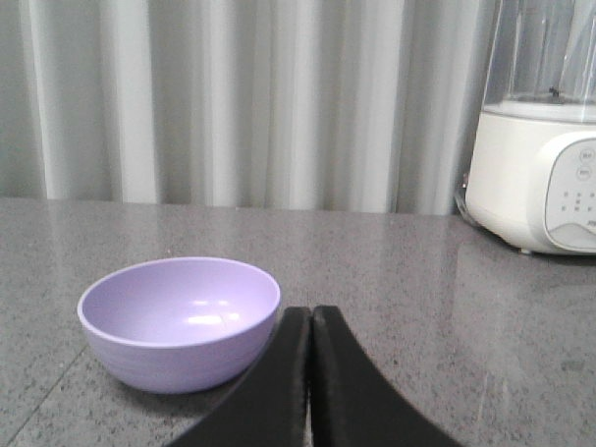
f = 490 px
Operator: From the jaws, how far left or right is the bowl in centimeters? Round it. Digits only. Positive means right.
Robot: -10
Operator: Along the gripper's forward direction, how far do the fingertips have left to the bowl in centimeters? Round it. Digits only.
Robot: 23
